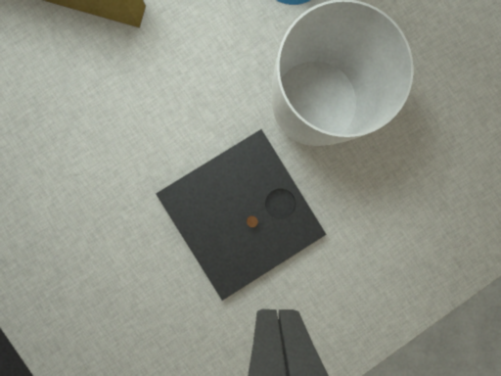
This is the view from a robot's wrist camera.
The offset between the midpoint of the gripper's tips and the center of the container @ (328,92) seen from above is 17 centimeters.
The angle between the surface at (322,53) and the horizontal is 83 deg.
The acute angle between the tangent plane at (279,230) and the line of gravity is 90 deg.
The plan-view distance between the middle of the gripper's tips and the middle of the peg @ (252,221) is 1 centimeter.
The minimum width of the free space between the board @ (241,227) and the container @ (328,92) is 2 centimeters.
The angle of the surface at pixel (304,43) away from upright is 5 deg.
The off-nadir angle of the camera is 3 deg.
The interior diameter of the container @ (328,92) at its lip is 12 centimeters.
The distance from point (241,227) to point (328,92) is 19 centimeters.
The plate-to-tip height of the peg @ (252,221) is 1 centimeter.
